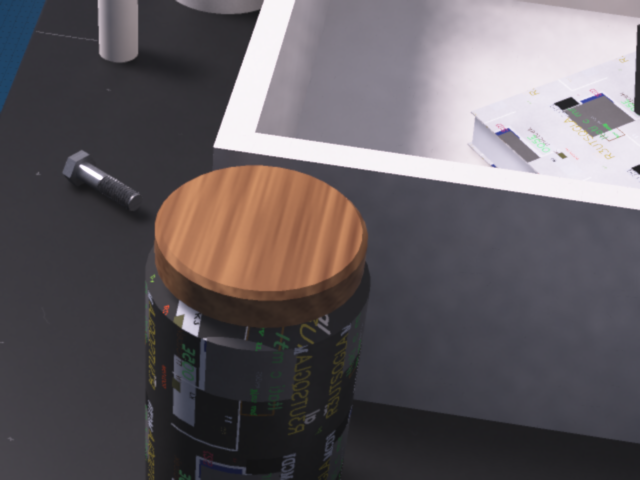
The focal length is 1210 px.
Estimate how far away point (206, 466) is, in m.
0.405
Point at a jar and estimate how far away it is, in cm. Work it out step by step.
Position in the image: (253, 327)
Opposite edges: (146, 322), (364, 322)
Span in the image = 364 - 146 = 218 px
Actual span ≈ 7.1 cm
Distance from the camera = focal length × actual span / span in the image = 1210 × 7.1 / 218 = 39.4 cm
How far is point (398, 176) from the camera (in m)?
0.443
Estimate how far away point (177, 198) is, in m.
0.390
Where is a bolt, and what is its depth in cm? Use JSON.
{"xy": [99, 180], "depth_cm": 60.2}
